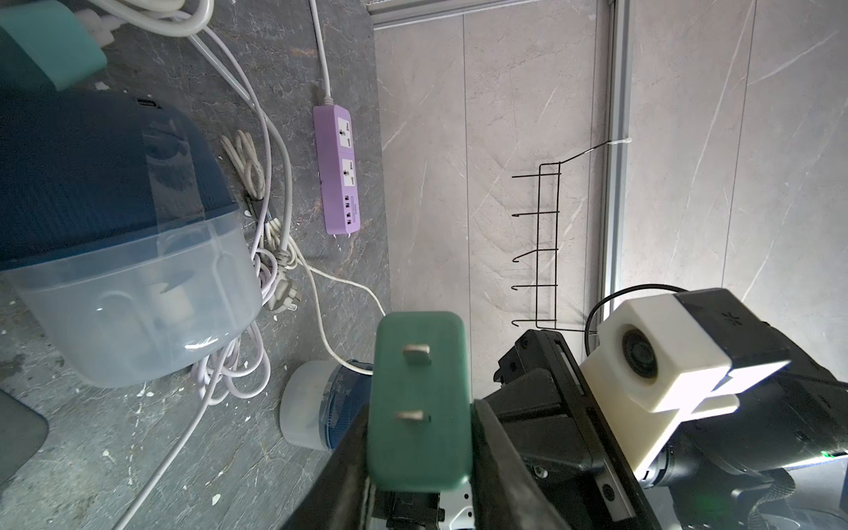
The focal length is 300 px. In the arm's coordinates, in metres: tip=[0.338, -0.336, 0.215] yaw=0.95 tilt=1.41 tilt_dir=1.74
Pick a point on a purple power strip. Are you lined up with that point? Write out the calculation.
Purple power strip: at (334, 135)
Where the gripper would land, going straight down: (4, 401)
Error right in the picture ~ 0.185 m
Error up in the picture ~ 0.270 m
Picture right, in the arm's axes = (cos(yaw), sin(yaw)) = (cos(0.95), sin(0.95)) = (0.582, 0.813)
Picture up, in the arm's axes = (-sin(yaw), cos(yaw)) = (-0.813, 0.582)
Move = error right * picture right + error up * picture up = 0.185 * (0.582, 0.813) + 0.270 * (-0.813, 0.582) = (-0.112, 0.308) m
Target = tip + move = (0.338, -0.336) + (-0.112, 0.308) = (0.226, -0.028) m
Length of the move = sqrt((-0.112)**2 + 0.308**2) = 0.328 m
Lined up (within 0.02 m)? 0.328 >= 0.02, so no
